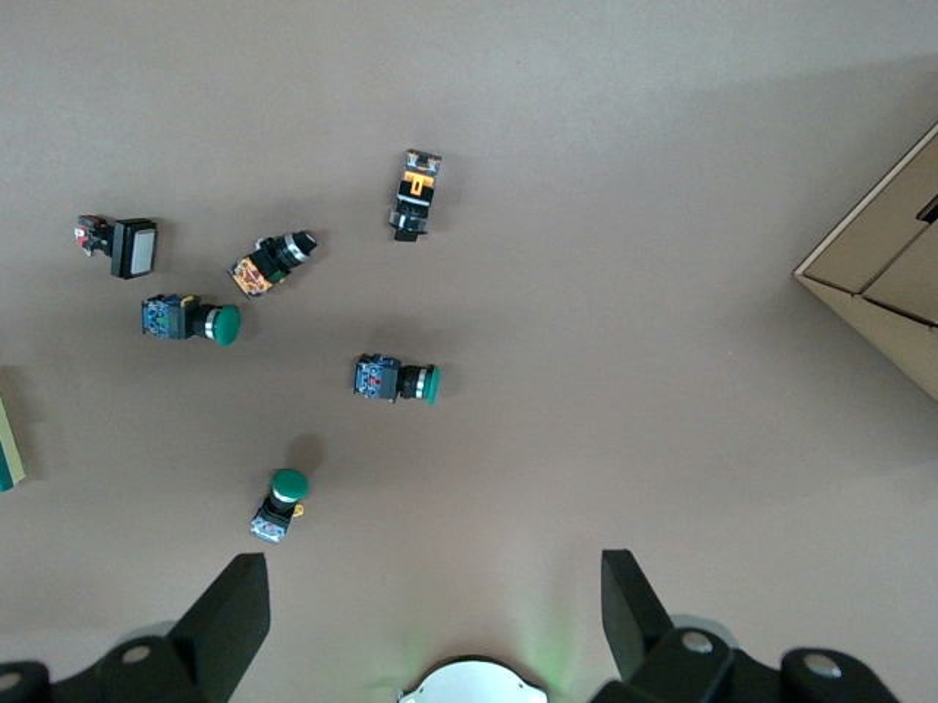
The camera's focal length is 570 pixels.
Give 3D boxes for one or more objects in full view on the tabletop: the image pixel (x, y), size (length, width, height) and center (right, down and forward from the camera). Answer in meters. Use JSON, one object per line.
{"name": "small toy robot", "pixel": [416, 186], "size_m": [0.076, 0.032, 0.034], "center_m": [-0.047, -0.133, 0.488]}
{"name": "small toy robot", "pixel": [129, 243], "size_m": [0.066, 0.049, 0.033], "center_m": [-0.315, -0.098, 0.502]}
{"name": "small toy robot", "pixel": [271, 261], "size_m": [0.077, 0.036, 0.028], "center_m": [-0.174, -0.084, 0.510]}
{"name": "small toy robot", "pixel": [175, 317], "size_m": [0.083, 0.037, 0.033], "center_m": [-0.254, -0.032, 0.527]}
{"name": "small toy robot", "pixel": [383, 377], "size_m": [0.077, 0.035, 0.030], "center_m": [-0.068, 0.025, 0.550]}

